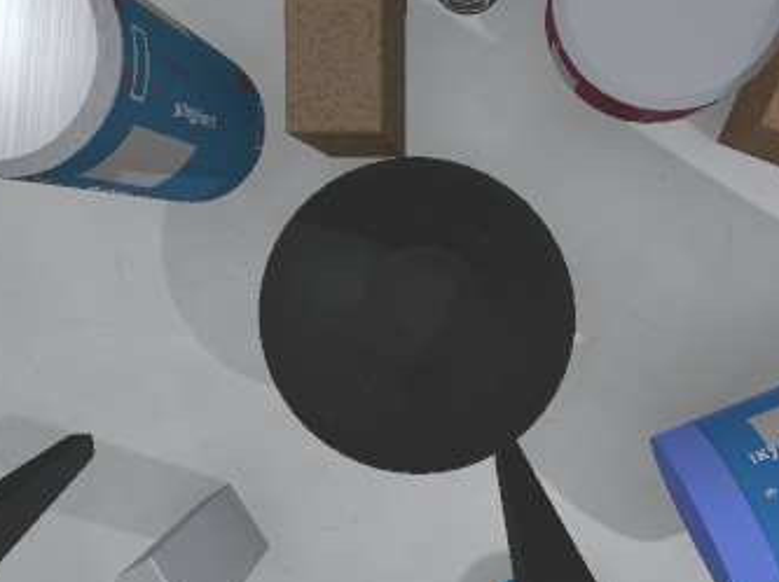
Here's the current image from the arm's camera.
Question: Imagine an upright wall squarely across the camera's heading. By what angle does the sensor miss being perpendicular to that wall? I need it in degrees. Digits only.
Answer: 9

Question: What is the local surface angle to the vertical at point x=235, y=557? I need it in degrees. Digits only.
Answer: 0

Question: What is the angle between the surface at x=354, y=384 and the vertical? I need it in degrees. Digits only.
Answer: 42

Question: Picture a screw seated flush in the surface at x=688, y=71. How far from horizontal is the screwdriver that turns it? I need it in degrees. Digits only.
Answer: 90

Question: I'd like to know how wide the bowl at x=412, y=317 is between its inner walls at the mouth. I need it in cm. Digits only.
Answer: 11

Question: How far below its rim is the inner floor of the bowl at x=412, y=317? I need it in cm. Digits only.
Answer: 4

